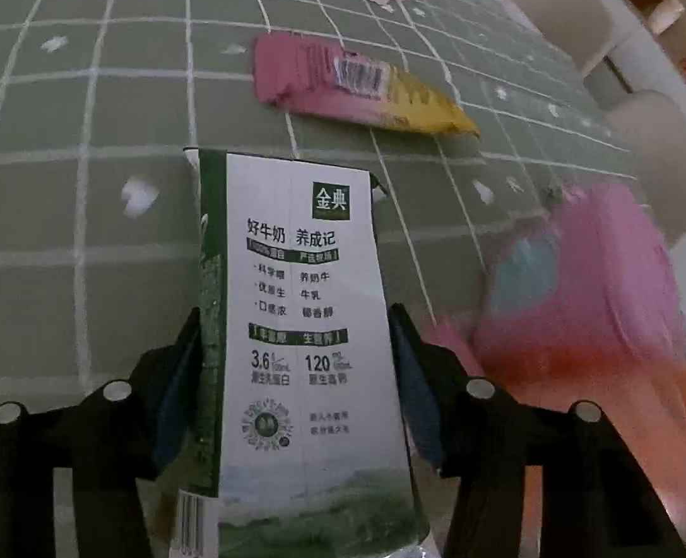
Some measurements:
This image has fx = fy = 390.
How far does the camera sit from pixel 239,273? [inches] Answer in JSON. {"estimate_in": 4.0}
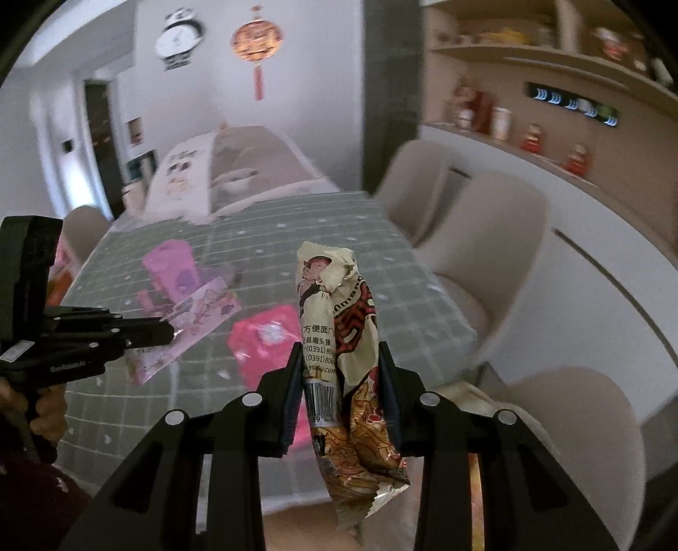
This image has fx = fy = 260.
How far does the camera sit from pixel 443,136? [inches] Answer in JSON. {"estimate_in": 43.0}
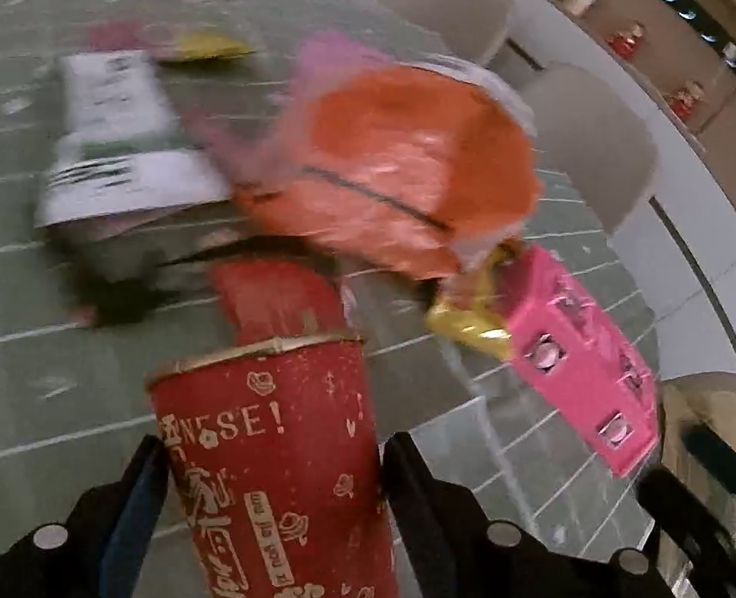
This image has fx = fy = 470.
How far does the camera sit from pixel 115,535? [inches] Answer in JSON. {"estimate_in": 2.6}
